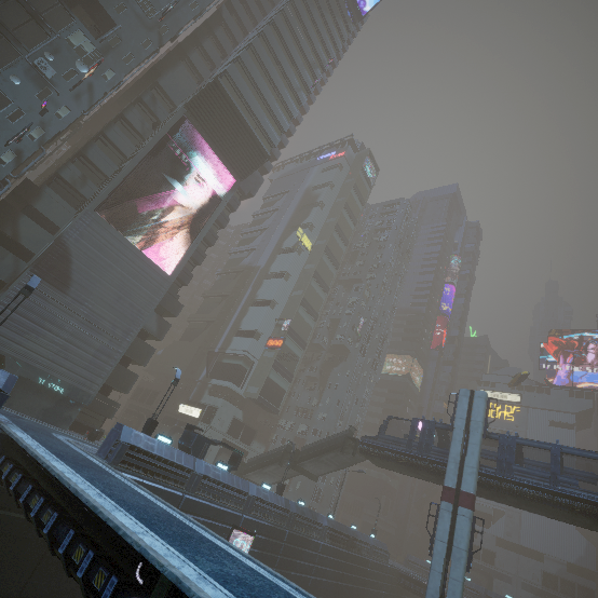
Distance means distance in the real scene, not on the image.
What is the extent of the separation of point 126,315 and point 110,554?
24.9m

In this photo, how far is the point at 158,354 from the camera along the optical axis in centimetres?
6526

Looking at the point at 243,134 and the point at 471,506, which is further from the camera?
the point at 243,134

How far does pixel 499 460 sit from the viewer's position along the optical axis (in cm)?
2570

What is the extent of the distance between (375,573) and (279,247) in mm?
51301

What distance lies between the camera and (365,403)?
6793 cm

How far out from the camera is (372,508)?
7224 centimetres

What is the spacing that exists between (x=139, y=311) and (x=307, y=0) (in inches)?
1814

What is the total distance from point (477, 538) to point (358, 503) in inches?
1057

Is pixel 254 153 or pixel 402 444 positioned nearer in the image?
pixel 402 444

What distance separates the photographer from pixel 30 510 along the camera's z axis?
37.9 feet

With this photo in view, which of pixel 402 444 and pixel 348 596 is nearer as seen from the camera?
pixel 402 444

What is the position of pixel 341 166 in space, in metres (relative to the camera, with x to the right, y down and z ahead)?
(9.08, -28.01, 74.65)

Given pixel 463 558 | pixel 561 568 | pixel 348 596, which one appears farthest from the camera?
pixel 561 568

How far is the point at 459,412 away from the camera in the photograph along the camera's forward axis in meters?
28.2

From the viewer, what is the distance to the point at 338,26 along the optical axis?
53.1 m

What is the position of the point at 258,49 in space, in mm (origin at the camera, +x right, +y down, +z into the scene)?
(-4510, -27777, 39610)

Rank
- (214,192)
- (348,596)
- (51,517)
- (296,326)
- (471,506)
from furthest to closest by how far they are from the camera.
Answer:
(296,326)
(214,192)
(348,596)
(471,506)
(51,517)

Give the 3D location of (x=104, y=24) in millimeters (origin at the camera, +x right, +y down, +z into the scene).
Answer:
(-17767, -24989, 32497)

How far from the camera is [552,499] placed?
22895mm

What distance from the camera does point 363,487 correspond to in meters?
76.7

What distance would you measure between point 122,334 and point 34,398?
24.9 feet

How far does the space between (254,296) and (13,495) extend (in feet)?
159
